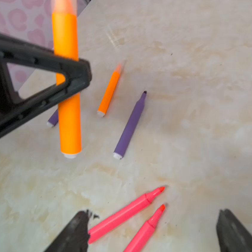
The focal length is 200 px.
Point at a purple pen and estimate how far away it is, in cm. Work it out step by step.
Location: (132, 124)
Opposite edges: (116, 158), (147, 92)
Apparent size = √((147 - 116)² + (158 - 92)²) = 73 px
Real size ≈ 12.0 cm
Depth = focal length · real size / apparent size = 200 · 12.0 / 73 = 32.9 cm
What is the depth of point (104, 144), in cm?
34.4
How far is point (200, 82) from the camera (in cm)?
33.8
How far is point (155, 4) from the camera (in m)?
0.532
